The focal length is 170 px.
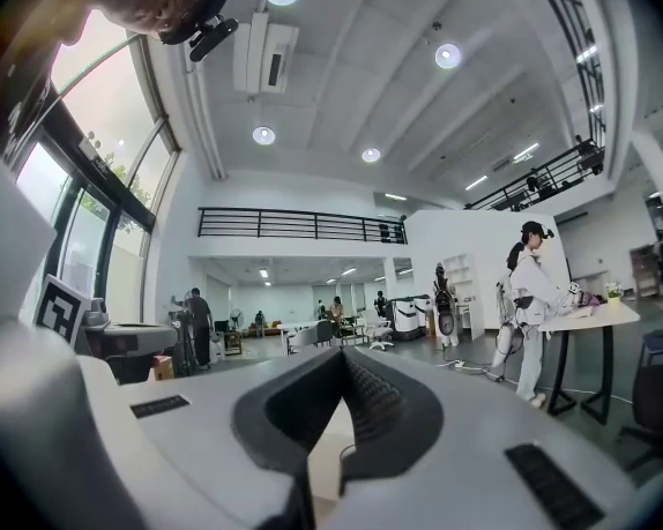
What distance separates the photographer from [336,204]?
516.2cm

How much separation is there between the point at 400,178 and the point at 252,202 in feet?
17.457

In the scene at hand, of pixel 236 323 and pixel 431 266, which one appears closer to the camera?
pixel 431 266

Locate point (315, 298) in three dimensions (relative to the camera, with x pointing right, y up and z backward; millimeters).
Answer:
(-709, -1505, -7749)

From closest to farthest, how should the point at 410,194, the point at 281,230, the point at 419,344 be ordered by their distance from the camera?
the point at 419,344, the point at 281,230, the point at 410,194

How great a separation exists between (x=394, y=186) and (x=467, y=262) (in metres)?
3.971

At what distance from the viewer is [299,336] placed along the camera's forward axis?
2600mm

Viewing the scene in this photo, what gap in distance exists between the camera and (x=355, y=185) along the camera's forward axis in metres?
5.544

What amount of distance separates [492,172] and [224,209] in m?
9.592

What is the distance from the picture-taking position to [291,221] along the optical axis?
181.10 inches

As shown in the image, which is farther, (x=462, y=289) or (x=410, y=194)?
(x=410, y=194)

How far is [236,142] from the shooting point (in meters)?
4.297

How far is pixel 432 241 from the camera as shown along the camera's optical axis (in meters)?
4.263

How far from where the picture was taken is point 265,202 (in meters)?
4.517

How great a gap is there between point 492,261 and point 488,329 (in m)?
1.536

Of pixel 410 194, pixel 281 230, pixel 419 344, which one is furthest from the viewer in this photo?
pixel 410 194

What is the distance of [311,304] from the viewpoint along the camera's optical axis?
7766 millimetres

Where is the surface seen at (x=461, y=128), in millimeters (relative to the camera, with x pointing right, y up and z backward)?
(3909, 4230, -3658)

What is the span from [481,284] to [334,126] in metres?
5.709

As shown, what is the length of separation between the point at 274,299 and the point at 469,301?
7003mm

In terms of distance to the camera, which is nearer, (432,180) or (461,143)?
(461,143)

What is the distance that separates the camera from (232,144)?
14.296ft

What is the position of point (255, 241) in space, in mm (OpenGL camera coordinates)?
(-1810, 546, -4004)
